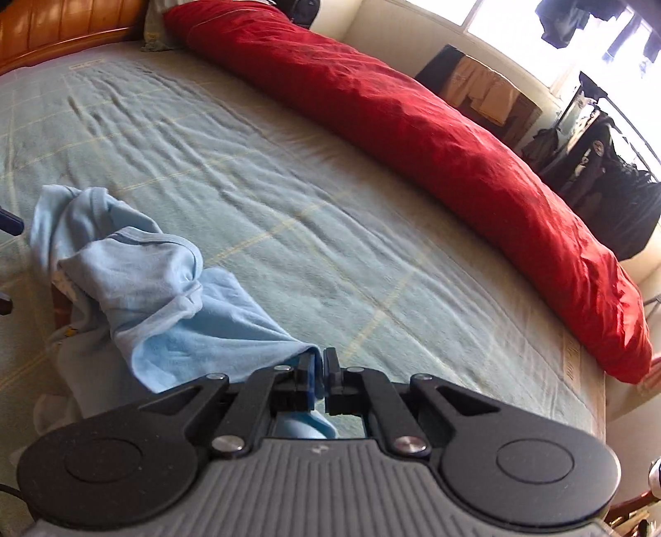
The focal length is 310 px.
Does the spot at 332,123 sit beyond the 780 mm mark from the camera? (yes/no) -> no
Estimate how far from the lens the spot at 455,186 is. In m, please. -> 0.534 m
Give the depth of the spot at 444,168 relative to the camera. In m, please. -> 0.532 m
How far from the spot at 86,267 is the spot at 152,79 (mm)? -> 682 mm
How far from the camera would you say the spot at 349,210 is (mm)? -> 457 mm
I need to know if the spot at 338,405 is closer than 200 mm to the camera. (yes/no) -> yes
